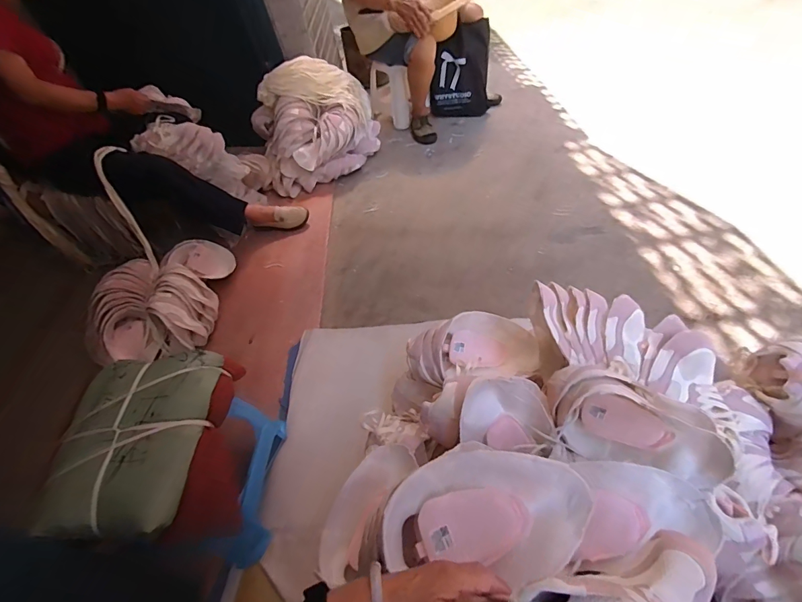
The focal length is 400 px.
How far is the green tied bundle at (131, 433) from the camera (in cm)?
68.8
